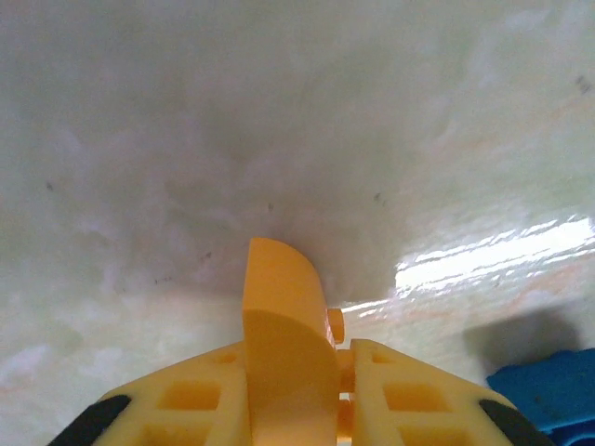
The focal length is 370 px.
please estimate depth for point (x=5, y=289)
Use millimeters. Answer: 114mm.
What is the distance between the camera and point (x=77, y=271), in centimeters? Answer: 11.0cm.
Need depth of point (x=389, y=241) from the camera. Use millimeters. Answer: 100mm.
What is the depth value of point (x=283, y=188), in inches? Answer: 3.8in.
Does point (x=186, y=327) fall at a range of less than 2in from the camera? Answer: No.
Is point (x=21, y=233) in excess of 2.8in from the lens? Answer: Yes.
